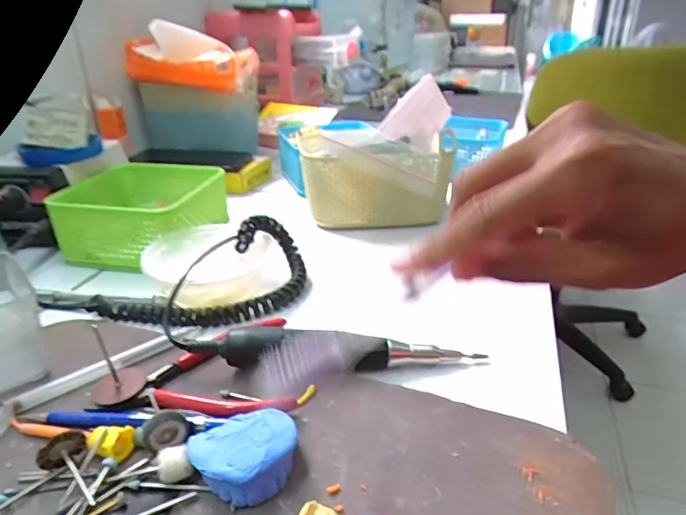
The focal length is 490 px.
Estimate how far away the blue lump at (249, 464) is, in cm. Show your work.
Edge pixels: (186, 452), (294, 452)
True size ~ 5.5 cm
Size in the image = 294 - 186 = 108 px
Distance = focal length * true size / size in the image = 490 * 5.5 / 108 = 25.0 cm
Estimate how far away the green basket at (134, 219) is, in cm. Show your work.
Edge pixels: (57, 245), (225, 175)
True size ~ 18.3 cm
Size in the image = sqrt((225 - 57)**2 + (245 - 175)**2) = 182 px
Distance = focal length * true size / size in the image = 490 * 18.3 / 182 = 49.3 cm
